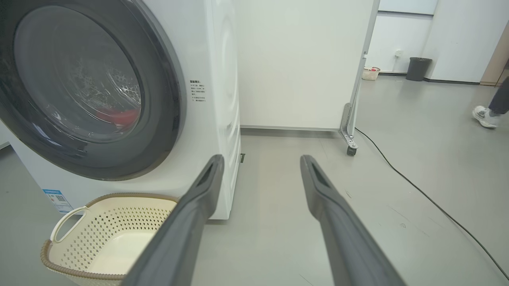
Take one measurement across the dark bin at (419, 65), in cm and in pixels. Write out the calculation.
True size ≈ 26.5 cm
Edge pixels: (416, 80), (421, 57)
Size in pixels = √((421 − 416)² + (80 − 57)²) = 24 px
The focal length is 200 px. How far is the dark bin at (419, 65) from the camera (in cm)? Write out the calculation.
Depth = focal length × true size ÷ size in pixels = 200 × 26.5 ÷ 24 = 220.8 cm
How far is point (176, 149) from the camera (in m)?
0.477
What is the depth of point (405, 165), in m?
0.939
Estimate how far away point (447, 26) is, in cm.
200.6
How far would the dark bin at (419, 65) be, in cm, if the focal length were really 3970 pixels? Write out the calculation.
Depth = focal length × true size ÷ size in pixels = 3970 × 26.5 ÷ 24 = 4383.5 cm
